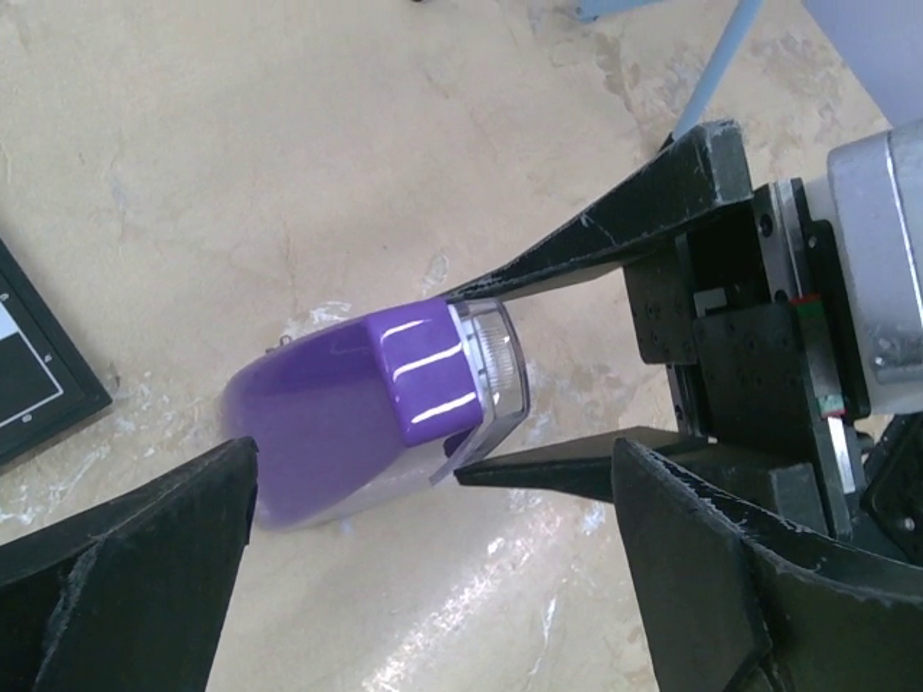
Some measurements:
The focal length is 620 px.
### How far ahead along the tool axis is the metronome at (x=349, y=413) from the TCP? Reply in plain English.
I'd say 2.8 centimeters.

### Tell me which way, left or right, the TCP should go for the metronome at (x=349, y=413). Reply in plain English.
Going by the photo, left.

